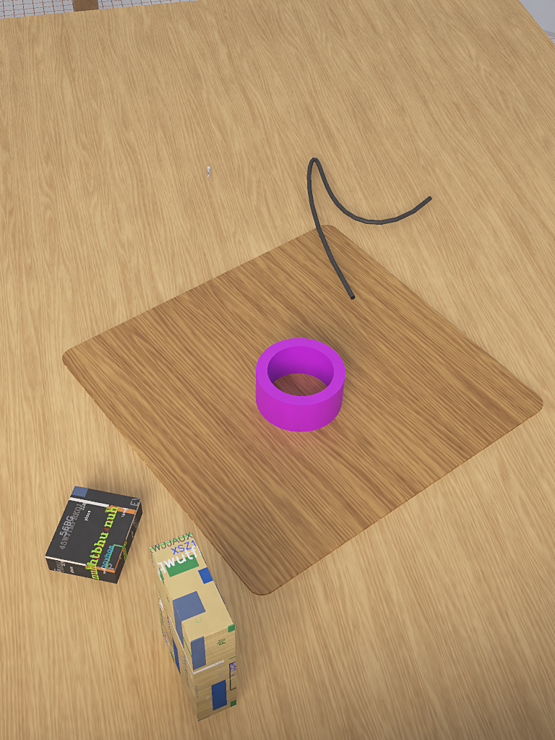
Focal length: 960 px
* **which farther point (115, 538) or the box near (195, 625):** point (115, 538)
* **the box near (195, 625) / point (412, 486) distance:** 363 millimetres
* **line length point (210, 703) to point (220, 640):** 114 millimetres
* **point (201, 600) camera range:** 782 millimetres
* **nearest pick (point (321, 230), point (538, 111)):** point (321, 230)
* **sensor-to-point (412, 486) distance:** 1051 millimetres
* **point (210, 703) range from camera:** 860 millimetres
